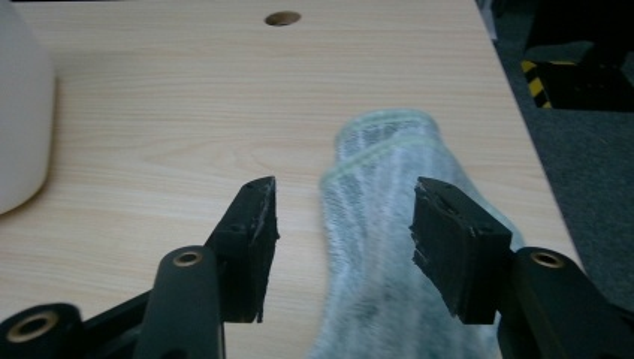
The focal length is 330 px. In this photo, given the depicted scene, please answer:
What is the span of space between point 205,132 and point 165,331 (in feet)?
0.843

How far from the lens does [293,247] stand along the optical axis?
0.202m

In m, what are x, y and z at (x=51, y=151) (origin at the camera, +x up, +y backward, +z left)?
(0.024, -0.286, 0.235)

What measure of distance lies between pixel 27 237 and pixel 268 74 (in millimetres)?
244

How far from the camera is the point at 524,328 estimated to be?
62 millimetres

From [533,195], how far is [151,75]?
0.380 m

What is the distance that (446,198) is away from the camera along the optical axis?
83 millimetres

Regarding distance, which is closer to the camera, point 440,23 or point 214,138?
point 214,138

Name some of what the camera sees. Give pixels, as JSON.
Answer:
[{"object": "pale blue-green sock", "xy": [389, 225]}]

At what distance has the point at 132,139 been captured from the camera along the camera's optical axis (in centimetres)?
28.7

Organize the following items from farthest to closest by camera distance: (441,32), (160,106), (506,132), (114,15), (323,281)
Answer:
(114,15) → (441,32) → (160,106) → (506,132) → (323,281)

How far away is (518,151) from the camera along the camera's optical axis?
0.238 metres

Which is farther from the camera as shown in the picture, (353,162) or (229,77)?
(229,77)

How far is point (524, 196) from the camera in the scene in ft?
0.694

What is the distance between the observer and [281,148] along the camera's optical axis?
0.263 meters

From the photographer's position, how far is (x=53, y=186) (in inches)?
10.09

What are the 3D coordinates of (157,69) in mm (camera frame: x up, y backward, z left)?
(125, -368, 181)

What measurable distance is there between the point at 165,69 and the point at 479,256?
38.9 centimetres
